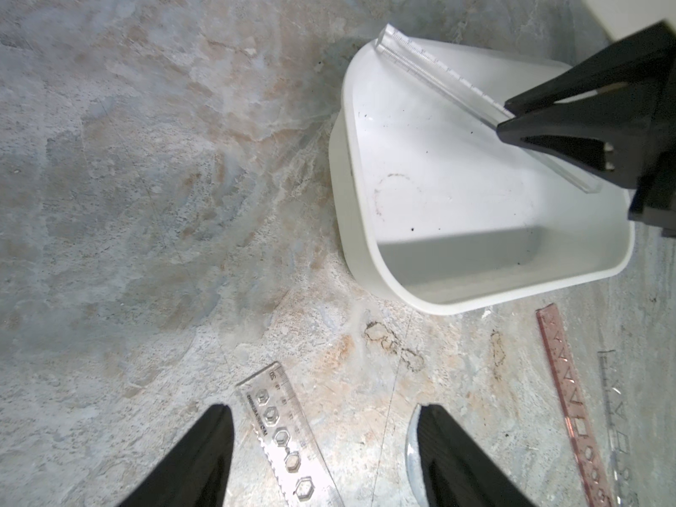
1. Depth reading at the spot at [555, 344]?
28.2 cm.
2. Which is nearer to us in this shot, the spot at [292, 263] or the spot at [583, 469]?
The spot at [292, 263].
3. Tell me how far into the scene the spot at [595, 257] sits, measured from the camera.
24.3 cm.
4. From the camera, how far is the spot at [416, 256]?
23.9 cm.
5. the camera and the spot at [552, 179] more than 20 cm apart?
Yep.
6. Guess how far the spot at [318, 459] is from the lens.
18.7 cm.
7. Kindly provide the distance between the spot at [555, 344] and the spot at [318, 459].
24.6 cm.
